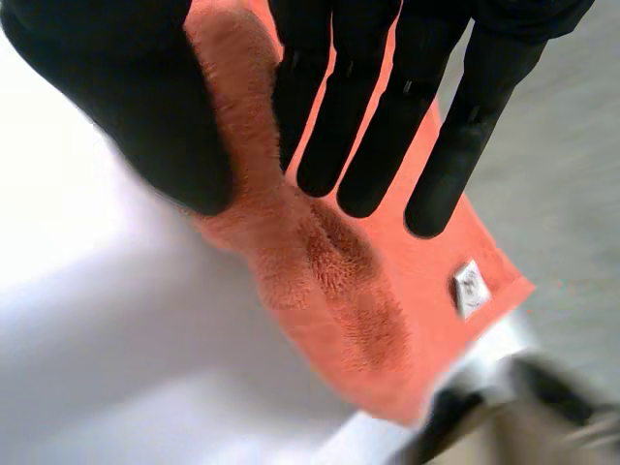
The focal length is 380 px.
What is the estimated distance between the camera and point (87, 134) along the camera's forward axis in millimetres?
239

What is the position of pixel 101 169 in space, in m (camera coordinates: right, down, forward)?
(-0.129, -0.038, 0.238)

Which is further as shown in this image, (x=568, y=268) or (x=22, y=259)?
(x=568, y=268)

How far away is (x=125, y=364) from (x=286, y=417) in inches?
4.32

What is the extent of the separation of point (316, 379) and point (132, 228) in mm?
167

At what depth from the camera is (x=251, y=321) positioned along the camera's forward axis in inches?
10.48

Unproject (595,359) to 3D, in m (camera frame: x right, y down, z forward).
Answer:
(0.412, 0.186, 0.539)

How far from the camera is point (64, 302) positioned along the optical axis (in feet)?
0.633

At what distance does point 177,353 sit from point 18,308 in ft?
0.269

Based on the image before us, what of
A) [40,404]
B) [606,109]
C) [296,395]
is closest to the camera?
[40,404]

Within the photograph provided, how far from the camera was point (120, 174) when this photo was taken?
0.805 ft

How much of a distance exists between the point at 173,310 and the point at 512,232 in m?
0.538

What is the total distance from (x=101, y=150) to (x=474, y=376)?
0.455 metres

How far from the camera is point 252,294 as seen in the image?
0.277 meters

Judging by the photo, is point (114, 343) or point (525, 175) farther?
point (525, 175)

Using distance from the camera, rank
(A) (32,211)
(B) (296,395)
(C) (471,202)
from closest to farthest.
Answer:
1. (A) (32,211)
2. (B) (296,395)
3. (C) (471,202)

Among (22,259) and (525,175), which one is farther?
(525,175)

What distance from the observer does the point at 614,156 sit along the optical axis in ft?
1.646

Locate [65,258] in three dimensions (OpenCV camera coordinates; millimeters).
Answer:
(-129, 15, 203)

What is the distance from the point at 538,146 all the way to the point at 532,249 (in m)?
0.153

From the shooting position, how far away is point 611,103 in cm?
49.8

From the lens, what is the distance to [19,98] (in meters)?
0.219

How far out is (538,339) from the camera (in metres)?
0.582
